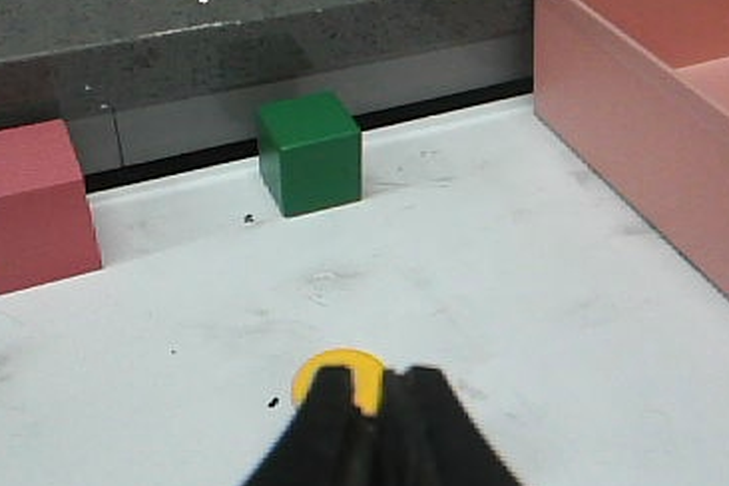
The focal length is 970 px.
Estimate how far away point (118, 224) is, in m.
0.554
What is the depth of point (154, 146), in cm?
57.1
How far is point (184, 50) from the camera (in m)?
0.546
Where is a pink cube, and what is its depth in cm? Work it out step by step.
Pixel: (14, 178)
Edges: (5, 130), (40, 283)
Size in pixels = √((40 − 5)² + (283 − 130)²) = 157 px
Physical size ≈ 8.2 cm
Distance = focal length × physical size / size in pixels = 970 × 8.2 / 157 = 50.7 cm
